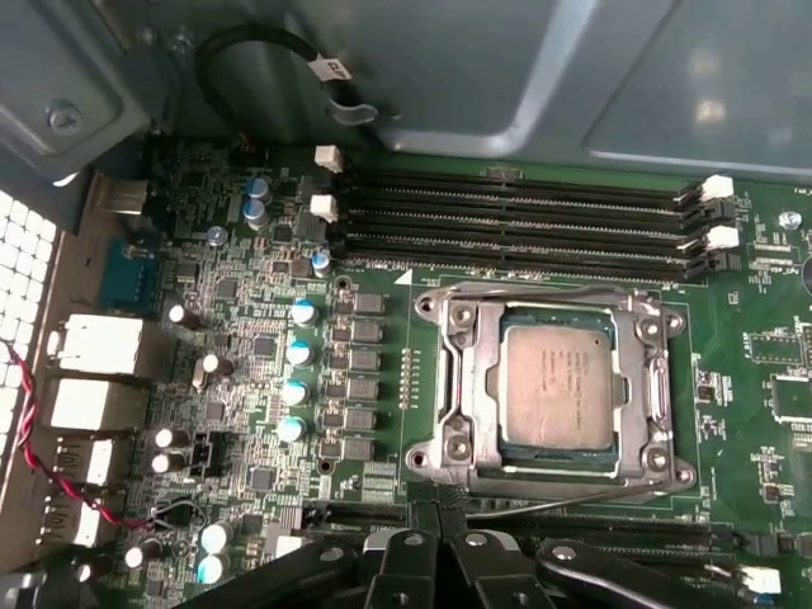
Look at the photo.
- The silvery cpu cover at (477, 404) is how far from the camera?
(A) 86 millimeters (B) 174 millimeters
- (B)
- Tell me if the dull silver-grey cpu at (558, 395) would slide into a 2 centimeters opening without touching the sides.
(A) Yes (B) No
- (B)
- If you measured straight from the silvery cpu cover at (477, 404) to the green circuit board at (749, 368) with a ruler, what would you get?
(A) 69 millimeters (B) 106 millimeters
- (B)
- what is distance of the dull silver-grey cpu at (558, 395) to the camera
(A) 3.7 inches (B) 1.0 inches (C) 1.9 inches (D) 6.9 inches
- (D)
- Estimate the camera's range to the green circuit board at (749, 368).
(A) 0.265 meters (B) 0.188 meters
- (B)
